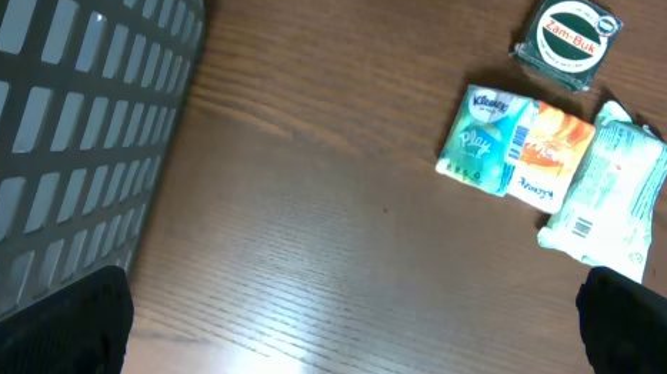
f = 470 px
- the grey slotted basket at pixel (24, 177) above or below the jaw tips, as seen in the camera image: above
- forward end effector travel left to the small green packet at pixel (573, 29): 28.6 cm
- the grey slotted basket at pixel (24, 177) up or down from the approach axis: down
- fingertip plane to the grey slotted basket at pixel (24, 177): 8.9 cm
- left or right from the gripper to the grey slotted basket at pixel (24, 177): left
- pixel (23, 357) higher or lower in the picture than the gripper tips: lower
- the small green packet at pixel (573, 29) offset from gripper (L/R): right 17.3 cm
